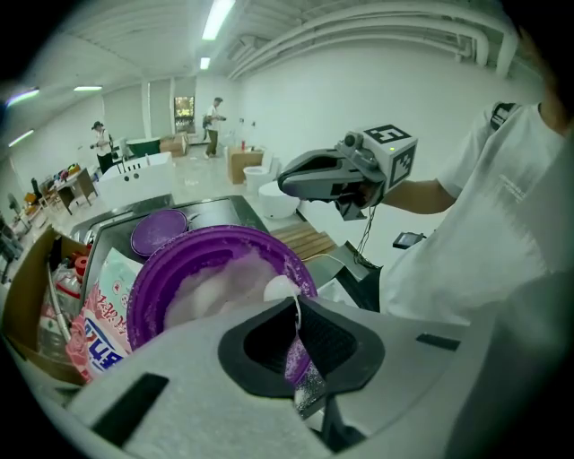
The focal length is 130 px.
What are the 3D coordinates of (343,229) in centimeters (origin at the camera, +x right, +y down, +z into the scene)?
(63.1, -1.1, 160.1)

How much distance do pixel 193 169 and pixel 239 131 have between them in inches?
86.07

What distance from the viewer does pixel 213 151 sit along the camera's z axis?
137.25 inches

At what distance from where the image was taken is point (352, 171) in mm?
163

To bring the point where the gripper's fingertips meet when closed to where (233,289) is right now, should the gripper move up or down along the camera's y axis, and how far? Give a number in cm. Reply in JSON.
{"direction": "down", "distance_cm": 2.4}

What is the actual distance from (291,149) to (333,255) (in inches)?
72.01

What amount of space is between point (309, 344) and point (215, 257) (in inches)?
5.73

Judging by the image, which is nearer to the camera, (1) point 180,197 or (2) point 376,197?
(2) point 376,197

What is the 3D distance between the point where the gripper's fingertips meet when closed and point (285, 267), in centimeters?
4.9

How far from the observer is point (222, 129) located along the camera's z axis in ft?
12.016

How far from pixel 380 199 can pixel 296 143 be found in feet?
7.368

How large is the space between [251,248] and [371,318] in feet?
0.472

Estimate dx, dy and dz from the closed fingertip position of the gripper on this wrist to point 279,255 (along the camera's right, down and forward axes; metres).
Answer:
(-0.022, -0.023, 0.046)

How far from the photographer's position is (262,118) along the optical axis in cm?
260.1

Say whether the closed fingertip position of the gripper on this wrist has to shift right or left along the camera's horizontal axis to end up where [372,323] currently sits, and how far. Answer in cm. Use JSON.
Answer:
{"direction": "right", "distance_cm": 3.6}

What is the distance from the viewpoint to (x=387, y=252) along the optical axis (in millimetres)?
1214

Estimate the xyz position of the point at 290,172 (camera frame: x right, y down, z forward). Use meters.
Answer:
(-0.002, -0.071, 0.160)

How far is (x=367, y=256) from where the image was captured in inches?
56.10

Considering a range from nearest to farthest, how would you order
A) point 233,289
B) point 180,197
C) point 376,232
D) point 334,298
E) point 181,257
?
point 181,257 < point 233,289 < point 334,298 < point 376,232 < point 180,197

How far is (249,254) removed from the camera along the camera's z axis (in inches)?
6.63

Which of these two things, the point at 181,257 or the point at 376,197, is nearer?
the point at 181,257

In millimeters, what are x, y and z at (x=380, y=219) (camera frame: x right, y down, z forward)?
(895, -109, 1217)

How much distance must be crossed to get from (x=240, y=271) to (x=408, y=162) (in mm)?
282

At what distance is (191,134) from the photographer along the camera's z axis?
342.7 centimetres

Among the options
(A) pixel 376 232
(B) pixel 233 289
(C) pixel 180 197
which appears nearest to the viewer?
(B) pixel 233 289

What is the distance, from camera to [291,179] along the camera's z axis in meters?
0.151

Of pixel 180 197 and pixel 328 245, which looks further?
pixel 180 197
